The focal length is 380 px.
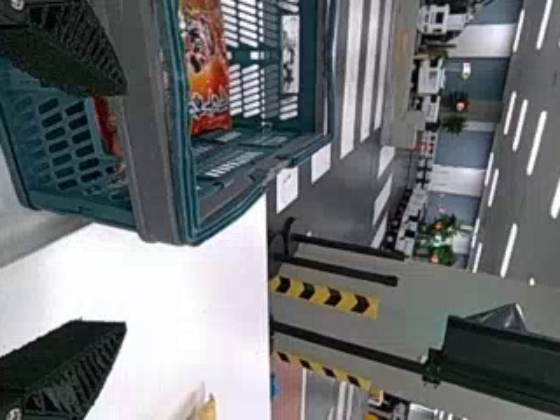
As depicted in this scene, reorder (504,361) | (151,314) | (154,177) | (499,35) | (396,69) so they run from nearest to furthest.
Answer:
1. (154,177)
2. (151,314)
3. (504,361)
4. (396,69)
5. (499,35)

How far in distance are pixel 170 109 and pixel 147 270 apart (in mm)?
286

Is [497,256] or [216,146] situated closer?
[216,146]

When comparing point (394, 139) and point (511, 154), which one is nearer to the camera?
point (394, 139)

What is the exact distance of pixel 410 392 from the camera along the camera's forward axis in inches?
101.42

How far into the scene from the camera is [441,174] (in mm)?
13658

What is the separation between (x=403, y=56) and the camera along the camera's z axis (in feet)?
21.518

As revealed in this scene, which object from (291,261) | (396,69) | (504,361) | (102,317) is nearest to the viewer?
(102,317)

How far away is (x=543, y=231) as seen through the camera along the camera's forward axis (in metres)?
6.049

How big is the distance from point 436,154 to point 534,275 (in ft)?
27.333

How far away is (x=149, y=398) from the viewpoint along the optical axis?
0.480 metres

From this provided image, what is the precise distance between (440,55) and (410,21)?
1.963 m

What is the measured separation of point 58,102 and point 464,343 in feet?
5.910

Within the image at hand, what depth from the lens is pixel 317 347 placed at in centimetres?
279.2

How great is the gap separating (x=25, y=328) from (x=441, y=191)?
14737 millimetres

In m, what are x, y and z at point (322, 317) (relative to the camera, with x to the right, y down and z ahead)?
(0.300, 0.761, 2.690)

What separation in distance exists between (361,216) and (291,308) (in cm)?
339.4

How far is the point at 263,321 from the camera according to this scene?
802mm

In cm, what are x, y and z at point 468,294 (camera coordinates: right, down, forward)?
(131.2, 59.4, 267.6)

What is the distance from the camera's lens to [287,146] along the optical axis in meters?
0.414

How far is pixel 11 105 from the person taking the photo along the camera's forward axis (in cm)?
25.6

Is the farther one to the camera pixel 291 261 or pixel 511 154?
pixel 511 154

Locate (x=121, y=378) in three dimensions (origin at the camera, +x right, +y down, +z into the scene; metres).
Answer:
(-0.181, 0.193, 0.426)
